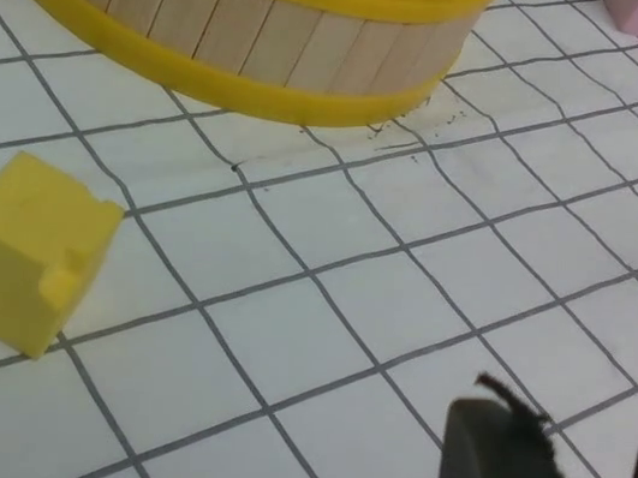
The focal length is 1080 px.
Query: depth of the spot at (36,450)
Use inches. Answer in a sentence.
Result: From the lens, the spot at (36,450) is about 10.8 in away.
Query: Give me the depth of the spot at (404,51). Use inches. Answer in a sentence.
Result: From the lens, the spot at (404,51) is about 16.0 in away.
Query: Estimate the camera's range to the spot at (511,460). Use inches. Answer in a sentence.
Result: The spot at (511,460) sits 4.1 in from the camera.
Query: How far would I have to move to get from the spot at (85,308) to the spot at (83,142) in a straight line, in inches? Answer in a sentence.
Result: distance from the spot at (85,308) to the spot at (83,142) is roughly 2.9 in
